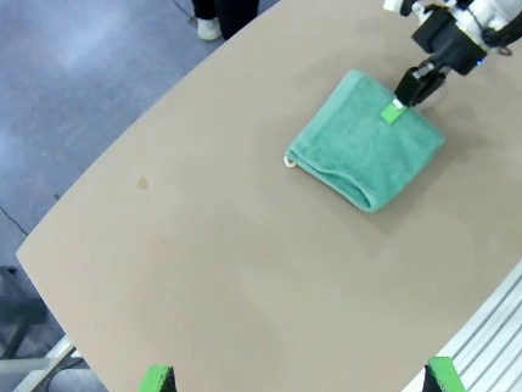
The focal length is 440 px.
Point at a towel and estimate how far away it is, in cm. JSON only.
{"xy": [368, 157], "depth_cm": 62.5}
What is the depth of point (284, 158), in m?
0.66
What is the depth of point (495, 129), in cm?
64.3
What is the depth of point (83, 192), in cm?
68.0
